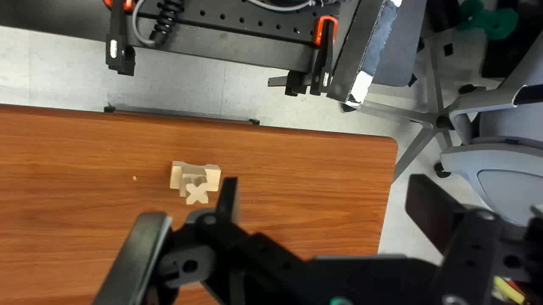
extra depth of the surface at <85, 48> over the round grey screw at <485, 215>: 86.8cm
the surface at <243, 32> depth value: 42.6cm
farther item, the surface at <481, 256> vs the surface at <281, 149>: The surface at <281, 149>
which farther the surface at <222, 187> vs the surface at <302, 89>: The surface at <302, 89>
lens-to-surface at <345, 96> distance: 45.6cm
dist the round grey screw at <485, 215> to the surface at <243, 32>: 38.2cm
Euclidean distance the surface at <281, 149> to the surface at <345, 96>: 12.1cm
